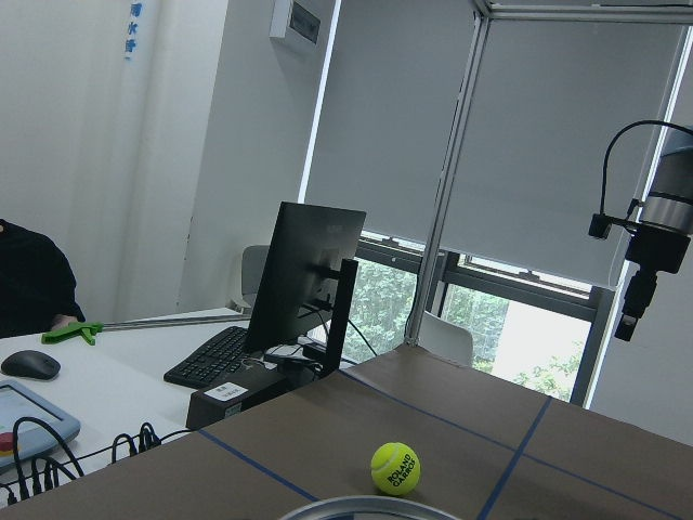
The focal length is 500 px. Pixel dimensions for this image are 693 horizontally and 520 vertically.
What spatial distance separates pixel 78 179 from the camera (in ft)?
8.13

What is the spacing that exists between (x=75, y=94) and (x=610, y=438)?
2555 millimetres

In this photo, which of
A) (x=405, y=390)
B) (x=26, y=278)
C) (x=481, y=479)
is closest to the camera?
(x=481, y=479)

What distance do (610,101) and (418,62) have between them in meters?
0.97

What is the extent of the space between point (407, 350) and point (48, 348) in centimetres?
87.6

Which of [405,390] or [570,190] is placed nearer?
[405,390]

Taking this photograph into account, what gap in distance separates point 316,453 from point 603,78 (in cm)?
222.2

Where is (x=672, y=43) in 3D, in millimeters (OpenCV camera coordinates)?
(1394, -933, 2133)

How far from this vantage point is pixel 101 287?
2.43 meters

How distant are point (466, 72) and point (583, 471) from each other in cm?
97.9

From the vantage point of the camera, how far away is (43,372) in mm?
1001

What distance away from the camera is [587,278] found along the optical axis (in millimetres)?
2319

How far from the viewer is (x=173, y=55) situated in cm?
227.8

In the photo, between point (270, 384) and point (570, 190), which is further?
point (570, 190)

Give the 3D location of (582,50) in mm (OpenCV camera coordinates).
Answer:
(1075, -968, 2291)

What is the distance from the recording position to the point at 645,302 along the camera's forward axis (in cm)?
72.0

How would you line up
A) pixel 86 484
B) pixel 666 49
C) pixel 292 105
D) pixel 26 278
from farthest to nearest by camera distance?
pixel 292 105 > pixel 666 49 > pixel 26 278 > pixel 86 484

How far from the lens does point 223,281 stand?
8.332 ft

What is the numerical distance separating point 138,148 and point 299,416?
6.380 feet

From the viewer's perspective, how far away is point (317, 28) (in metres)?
2.70

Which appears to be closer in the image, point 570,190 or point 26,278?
point 26,278

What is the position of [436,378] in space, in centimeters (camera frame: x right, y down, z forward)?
(21.5, 27.7, 119.7)

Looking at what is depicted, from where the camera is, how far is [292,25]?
8.269ft
